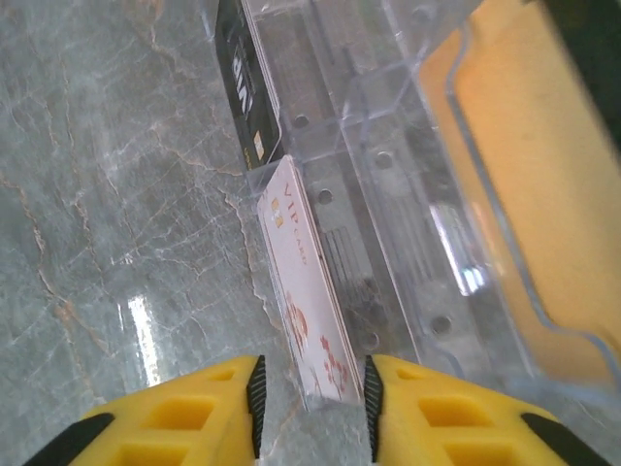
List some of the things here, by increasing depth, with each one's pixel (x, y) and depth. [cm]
pink VIP card: [322, 352], 13.9 cm
black card: [258, 130], 16.4 cm

